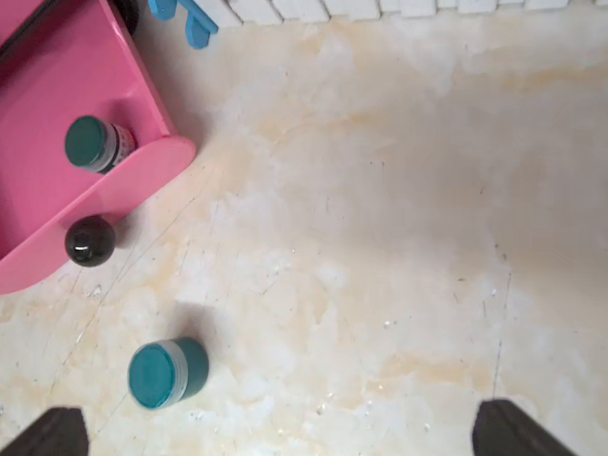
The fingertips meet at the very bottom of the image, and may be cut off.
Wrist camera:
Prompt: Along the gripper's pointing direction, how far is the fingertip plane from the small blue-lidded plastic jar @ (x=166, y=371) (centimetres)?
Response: Something like 10.4 cm.

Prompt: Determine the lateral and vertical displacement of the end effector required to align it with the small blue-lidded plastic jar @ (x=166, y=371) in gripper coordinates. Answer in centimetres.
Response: The gripper should go 6.0 cm left and 9.5 cm down.

